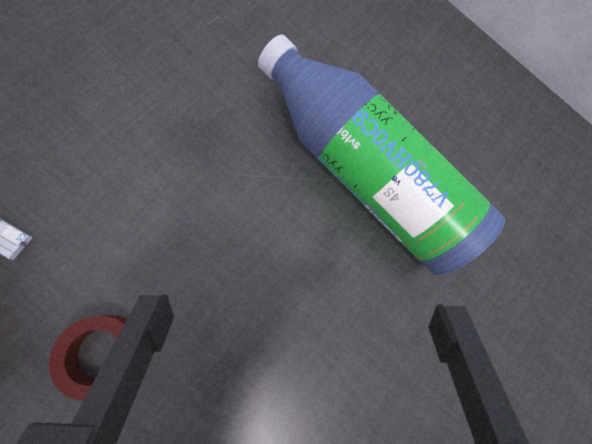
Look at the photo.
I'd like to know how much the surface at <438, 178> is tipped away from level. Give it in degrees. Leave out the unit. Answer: 1
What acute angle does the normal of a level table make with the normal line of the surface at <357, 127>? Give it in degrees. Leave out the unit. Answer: 26
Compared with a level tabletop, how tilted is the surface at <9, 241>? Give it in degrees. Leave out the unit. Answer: 0
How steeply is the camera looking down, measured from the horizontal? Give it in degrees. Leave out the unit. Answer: 73
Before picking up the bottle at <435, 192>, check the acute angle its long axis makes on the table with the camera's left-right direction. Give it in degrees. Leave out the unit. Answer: 44
